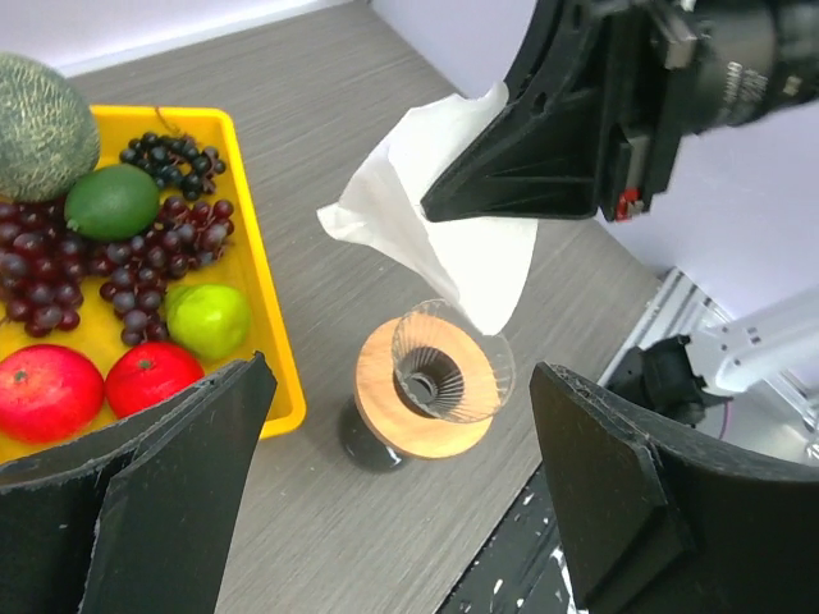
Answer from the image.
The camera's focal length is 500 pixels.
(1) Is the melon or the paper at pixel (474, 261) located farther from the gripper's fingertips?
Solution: The melon.
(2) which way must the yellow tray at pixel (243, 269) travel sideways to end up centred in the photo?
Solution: Right.
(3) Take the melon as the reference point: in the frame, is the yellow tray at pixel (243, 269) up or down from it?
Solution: Down.
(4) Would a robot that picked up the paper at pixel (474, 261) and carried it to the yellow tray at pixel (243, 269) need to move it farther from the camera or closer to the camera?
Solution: Farther.
